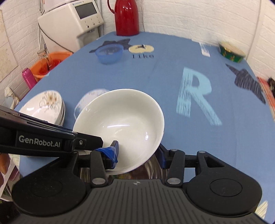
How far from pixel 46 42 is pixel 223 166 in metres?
1.147

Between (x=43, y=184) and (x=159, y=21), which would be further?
(x=159, y=21)

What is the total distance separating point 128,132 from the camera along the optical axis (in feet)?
0.518

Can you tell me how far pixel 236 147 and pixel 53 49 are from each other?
1142 mm

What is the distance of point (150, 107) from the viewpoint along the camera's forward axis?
139 millimetres

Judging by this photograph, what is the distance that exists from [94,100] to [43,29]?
98.0cm

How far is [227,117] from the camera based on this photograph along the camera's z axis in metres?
0.261

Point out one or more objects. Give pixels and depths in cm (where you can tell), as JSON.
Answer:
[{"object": "blue bowl", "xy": [110, 53]}, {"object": "red thermos", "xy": [127, 17], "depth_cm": 55.9}]

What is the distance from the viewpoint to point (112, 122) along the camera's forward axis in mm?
167

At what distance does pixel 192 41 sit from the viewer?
58.9cm

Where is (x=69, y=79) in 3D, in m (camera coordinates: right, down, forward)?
(-0.232, -0.113, 0.384)

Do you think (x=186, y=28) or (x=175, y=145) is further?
(x=186, y=28)

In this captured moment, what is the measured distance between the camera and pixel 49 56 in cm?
64.5

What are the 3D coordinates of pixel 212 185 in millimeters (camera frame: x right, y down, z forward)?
(36, 35, 46)

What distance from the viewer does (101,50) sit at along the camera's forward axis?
428 millimetres

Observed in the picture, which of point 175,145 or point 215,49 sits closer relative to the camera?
point 175,145

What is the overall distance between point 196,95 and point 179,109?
0.076 m

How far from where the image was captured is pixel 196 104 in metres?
0.291
